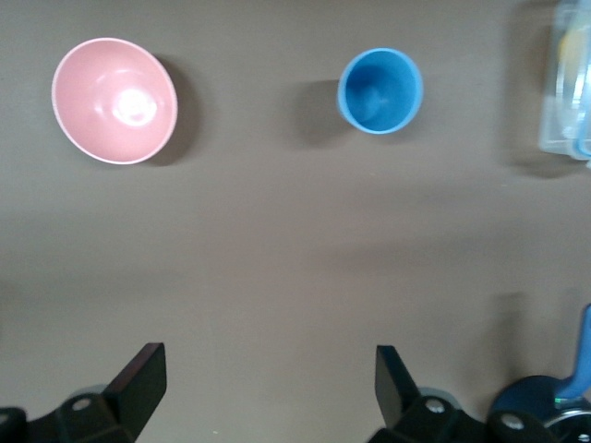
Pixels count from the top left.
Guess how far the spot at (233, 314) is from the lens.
Its depth is about 52.2 cm.
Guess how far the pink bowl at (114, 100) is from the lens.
Its depth is about 43.7 cm.
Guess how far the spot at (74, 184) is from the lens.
Its depth is about 46.7 cm.
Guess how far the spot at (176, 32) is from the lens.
Its depth is about 43.1 cm.
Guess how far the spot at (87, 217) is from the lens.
Its depth is about 47.8 cm.
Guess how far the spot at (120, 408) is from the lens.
Its depth is about 11.2 cm.
